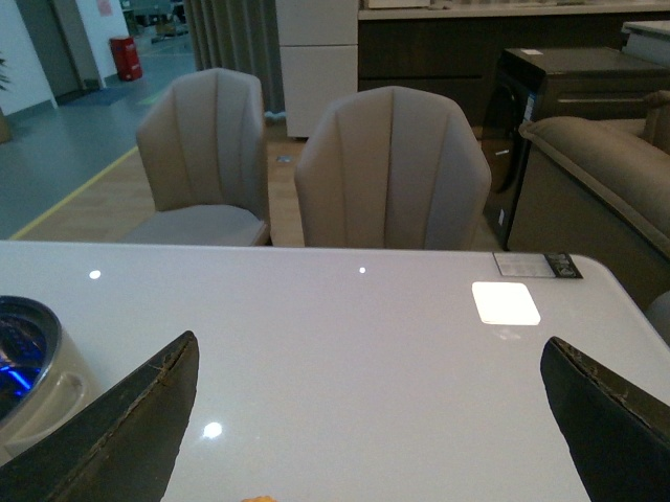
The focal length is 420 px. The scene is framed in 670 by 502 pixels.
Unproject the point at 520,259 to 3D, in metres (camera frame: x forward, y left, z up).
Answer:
(0.808, -0.361, -0.008)

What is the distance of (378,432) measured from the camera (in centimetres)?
48.9

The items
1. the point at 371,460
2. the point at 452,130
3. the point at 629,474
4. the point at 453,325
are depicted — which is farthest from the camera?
the point at 452,130

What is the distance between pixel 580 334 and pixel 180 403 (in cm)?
67.4

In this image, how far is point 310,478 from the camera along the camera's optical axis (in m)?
0.442

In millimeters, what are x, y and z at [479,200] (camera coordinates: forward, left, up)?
(900, -313, 121)

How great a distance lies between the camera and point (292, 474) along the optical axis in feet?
1.460

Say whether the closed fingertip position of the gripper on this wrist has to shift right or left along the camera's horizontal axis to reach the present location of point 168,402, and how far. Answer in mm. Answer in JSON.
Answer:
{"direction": "left", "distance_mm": 42}

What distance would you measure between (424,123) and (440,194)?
16.8cm

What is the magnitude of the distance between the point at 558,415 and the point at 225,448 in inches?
17.79

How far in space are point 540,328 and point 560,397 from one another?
60.8 centimetres

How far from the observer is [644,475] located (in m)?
0.072

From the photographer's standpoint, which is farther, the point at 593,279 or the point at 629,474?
the point at 593,279

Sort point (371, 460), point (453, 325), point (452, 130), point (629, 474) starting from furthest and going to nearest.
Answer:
point (452, 130), point (453, 325), point (371, 460), point (629, 474)

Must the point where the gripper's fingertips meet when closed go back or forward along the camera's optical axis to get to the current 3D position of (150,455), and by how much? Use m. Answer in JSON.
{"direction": "back", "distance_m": 0.021}

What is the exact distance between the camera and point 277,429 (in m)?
0.492

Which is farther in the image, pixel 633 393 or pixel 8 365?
pixel 8 365

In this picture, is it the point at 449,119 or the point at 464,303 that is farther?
the point at 449,119

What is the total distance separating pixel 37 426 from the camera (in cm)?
36.3

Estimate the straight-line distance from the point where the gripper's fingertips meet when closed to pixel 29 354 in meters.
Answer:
0.508

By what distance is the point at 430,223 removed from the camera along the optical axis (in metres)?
1.013

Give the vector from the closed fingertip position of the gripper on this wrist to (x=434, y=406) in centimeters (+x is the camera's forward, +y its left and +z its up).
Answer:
(41.7, -11.6, -16.5)

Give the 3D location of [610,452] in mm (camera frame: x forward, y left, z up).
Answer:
(79, -52, -37)

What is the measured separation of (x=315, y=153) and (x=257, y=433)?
647mm

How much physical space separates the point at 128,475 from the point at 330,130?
95.4 centimetres

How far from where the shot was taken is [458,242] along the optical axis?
3.141ft

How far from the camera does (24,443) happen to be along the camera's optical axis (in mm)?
349
